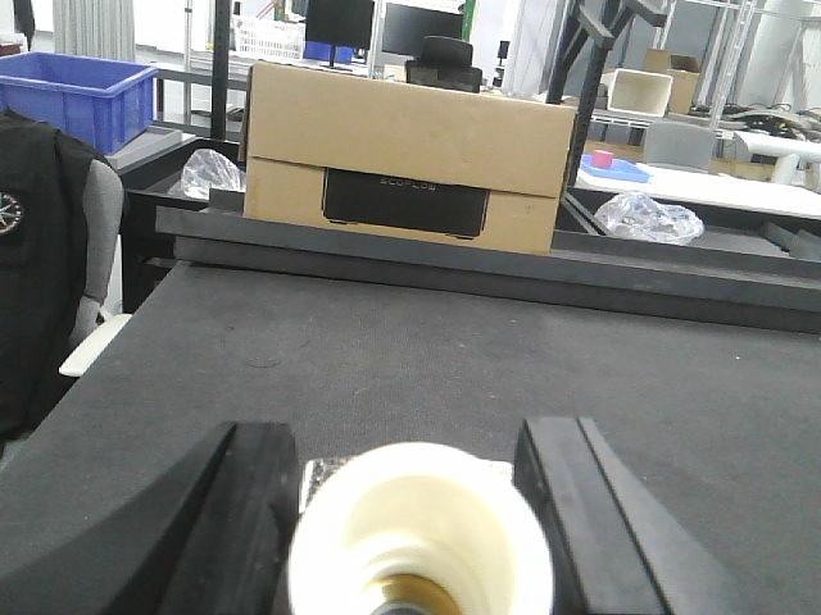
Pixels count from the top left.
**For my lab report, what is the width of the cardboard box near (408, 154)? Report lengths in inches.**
8 inches

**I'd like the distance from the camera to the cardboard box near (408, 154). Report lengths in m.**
0.90 metres

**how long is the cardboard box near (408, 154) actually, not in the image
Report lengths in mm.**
461 millimetres

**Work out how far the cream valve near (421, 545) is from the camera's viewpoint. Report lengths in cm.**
10 centimetres

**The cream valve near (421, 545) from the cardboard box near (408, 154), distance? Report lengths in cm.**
83 centimetres

